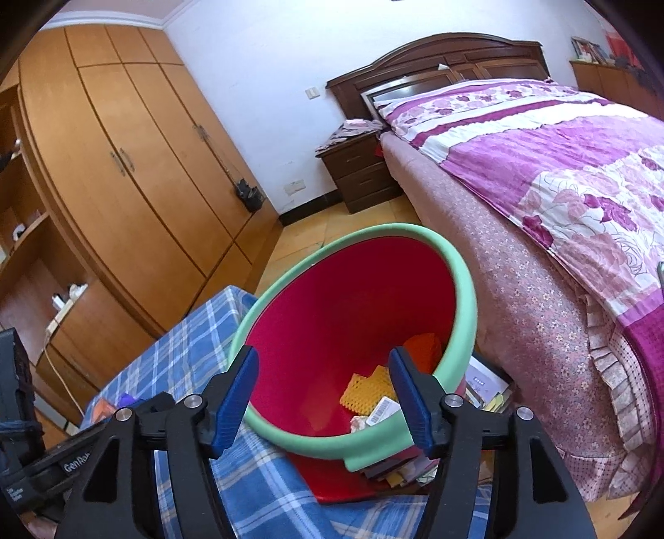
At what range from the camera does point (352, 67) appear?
56.16 inches

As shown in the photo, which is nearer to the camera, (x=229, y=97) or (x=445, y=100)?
(x=445, y=100)

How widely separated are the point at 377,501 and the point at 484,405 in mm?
213

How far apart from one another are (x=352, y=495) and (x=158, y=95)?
2.028 m

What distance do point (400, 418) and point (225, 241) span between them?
150.9 cm

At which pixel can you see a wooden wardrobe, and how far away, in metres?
(136, 166), 0.899 metres

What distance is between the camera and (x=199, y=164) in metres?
1.369

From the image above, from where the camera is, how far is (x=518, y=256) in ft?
1.037

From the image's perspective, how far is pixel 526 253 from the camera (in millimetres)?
305

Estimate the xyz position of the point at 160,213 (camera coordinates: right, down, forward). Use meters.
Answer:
(-0.800, -0.343, 1.023)

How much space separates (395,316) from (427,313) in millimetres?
52

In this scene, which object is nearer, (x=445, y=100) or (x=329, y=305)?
(x=329, y=305)

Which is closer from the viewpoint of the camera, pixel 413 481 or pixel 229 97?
pixel 413 481

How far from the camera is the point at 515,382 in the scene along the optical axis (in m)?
0.308

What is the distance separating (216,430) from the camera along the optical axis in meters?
0.065

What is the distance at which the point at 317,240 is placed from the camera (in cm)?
178.9

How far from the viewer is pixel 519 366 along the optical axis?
0.897 feet

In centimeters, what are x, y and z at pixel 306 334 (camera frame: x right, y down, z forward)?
(-2.7, 7.0, 34.9)

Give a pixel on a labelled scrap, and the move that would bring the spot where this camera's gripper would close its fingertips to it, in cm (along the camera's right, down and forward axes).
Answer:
[384, 409], offset (8.1, 14.0, 19.6)
